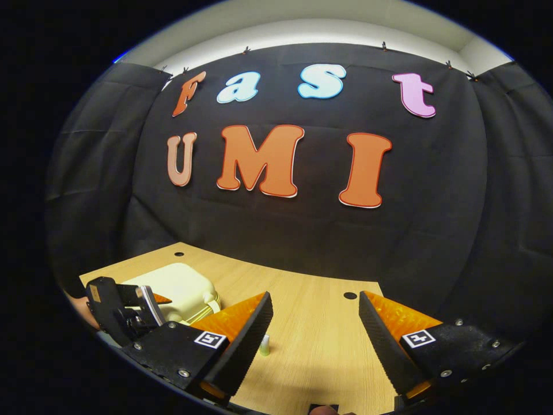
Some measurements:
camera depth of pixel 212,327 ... 85 mm
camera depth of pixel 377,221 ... 597 mm
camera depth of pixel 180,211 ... 890 mm
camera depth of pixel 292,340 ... 363 mm
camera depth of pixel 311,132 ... 619 mm
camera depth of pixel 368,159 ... 570 mm
